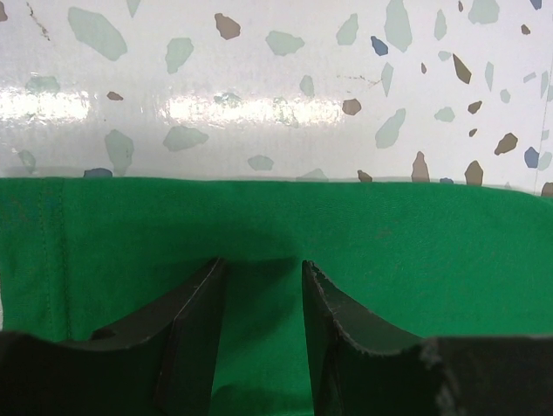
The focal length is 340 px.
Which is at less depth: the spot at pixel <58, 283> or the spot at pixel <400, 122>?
The spot at pixel <58, 283>.
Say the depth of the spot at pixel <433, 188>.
7.1 inches.
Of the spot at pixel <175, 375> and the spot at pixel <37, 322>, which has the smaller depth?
The spot at pixel <175, 375>.
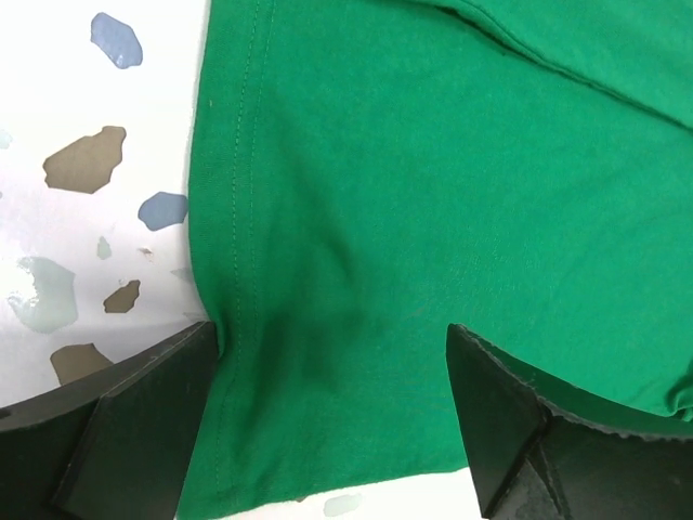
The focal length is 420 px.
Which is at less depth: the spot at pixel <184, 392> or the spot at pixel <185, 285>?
The spot at pixel <184, 392>.
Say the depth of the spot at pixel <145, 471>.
3.8 inches.
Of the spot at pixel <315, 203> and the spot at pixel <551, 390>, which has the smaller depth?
The spot at pixel <551, 390>.
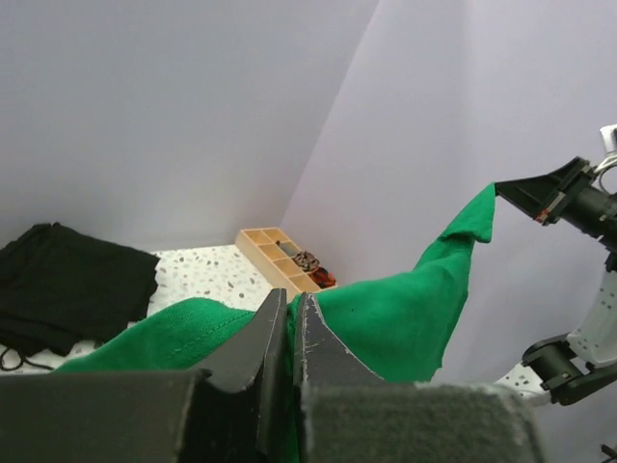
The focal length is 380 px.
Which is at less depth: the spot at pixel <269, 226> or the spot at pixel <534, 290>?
The spot at pixel <534, 290>.
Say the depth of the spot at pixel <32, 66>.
23.6 inches.
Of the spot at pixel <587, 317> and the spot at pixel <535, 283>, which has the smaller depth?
The spot at pixel <587, 317>.
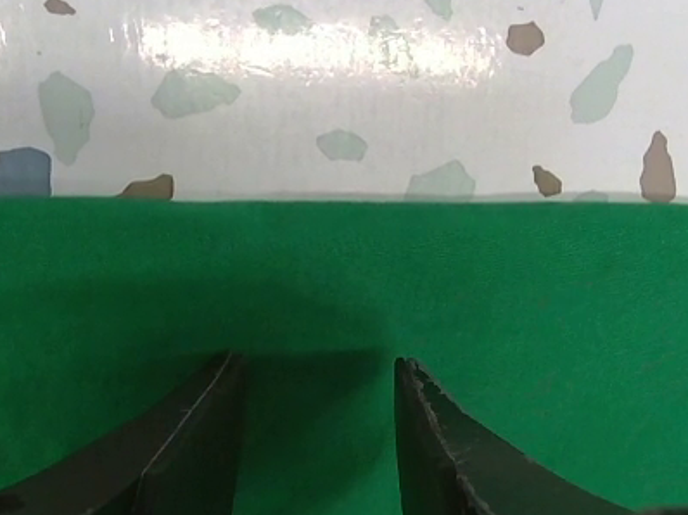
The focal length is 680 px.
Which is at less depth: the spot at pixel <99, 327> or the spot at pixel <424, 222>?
The spot at pixel <99, 327>.
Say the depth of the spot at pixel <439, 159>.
6.3 inches.
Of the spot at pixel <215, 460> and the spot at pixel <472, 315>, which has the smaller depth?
The spot at pixel <215, 460>.
